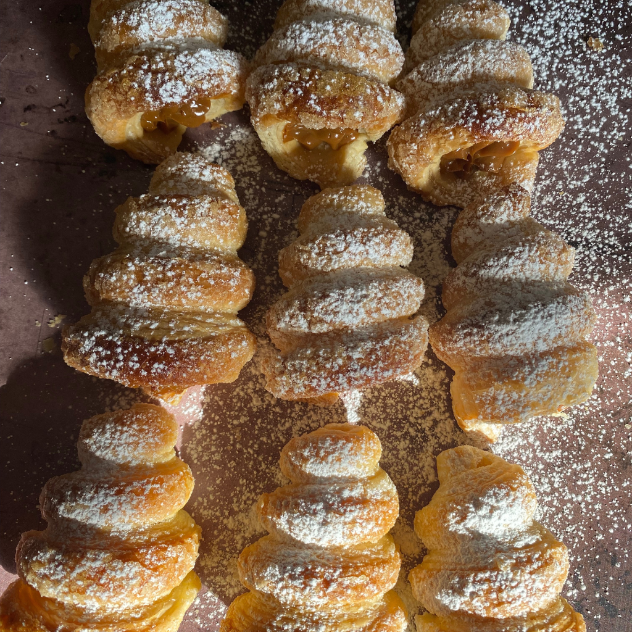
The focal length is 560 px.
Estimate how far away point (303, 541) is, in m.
0.208
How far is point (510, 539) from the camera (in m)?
0.214
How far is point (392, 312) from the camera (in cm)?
20.7
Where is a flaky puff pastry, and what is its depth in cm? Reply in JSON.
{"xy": [513, 319], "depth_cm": 20.8}
